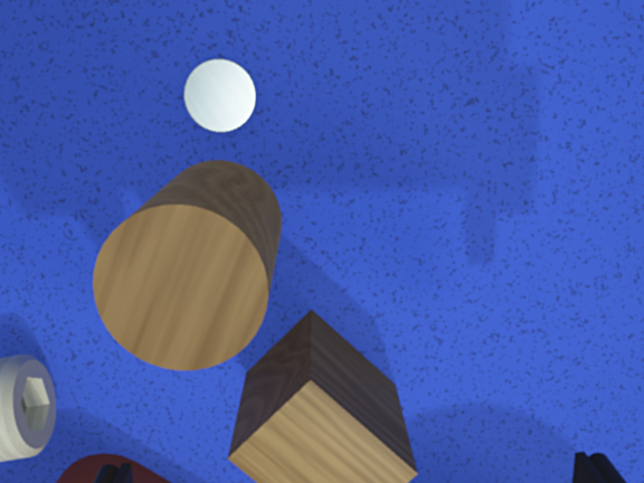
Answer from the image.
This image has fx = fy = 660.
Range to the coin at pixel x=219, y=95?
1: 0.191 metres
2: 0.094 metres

1: 0.191 metres

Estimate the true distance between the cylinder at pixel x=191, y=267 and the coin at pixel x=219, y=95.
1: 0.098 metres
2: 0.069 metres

2: 0.069 metres

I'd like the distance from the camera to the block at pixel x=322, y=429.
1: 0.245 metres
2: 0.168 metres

2: 0.168 metres

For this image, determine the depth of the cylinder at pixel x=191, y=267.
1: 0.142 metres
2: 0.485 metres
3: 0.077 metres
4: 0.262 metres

1: 0.142 metres

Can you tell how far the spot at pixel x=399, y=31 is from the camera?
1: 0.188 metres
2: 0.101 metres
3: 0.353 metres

1: 0.188 metres

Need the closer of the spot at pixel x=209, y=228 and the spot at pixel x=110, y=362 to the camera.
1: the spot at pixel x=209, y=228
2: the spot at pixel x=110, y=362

1: the spot at pixel x=209, y=228

